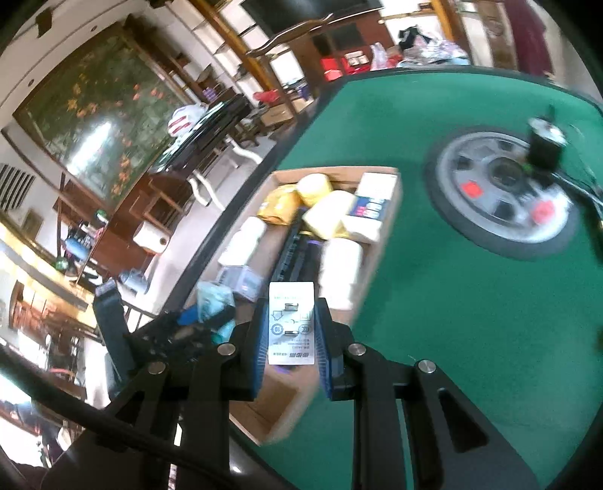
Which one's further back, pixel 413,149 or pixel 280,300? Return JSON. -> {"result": "pixel 413,149"}
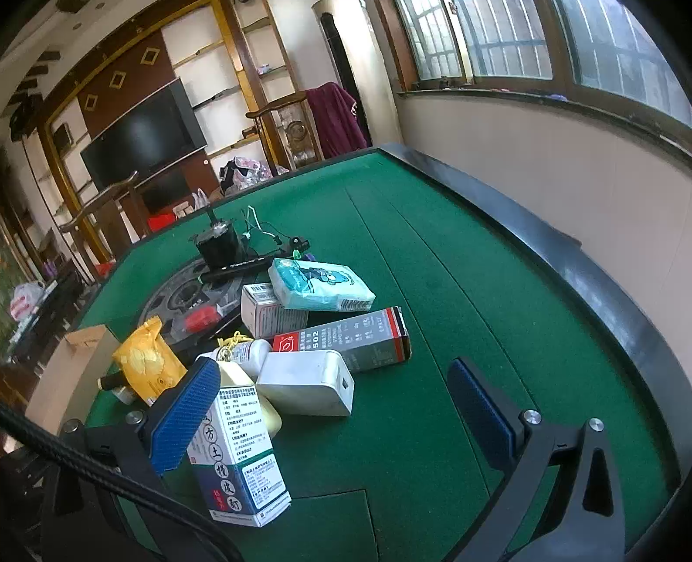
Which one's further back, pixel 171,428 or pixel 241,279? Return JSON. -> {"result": "pixel 241,279"}
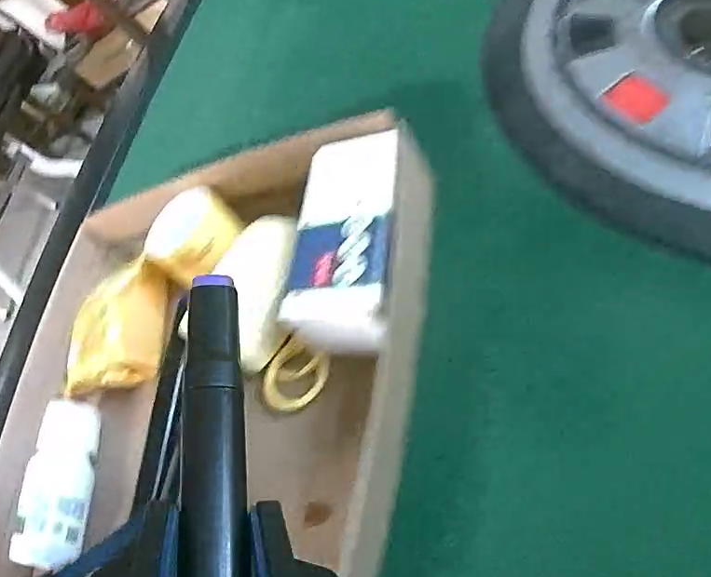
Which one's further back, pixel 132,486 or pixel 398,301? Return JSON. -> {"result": "pixel 132,486"}
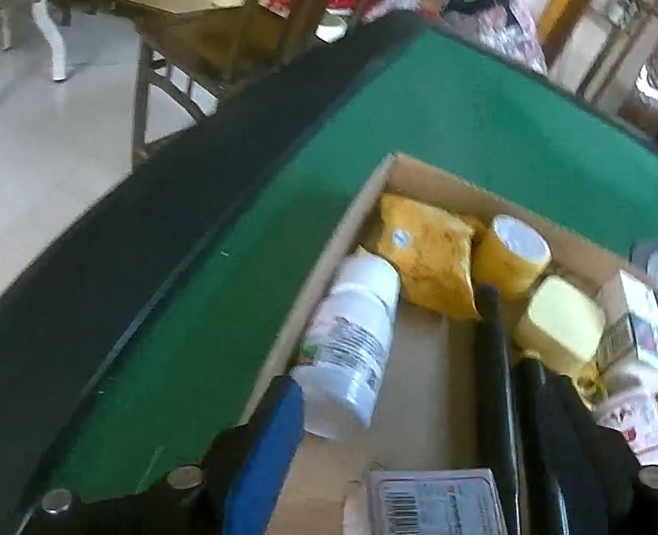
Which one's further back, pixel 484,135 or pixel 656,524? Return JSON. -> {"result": "pixel 484,135"}
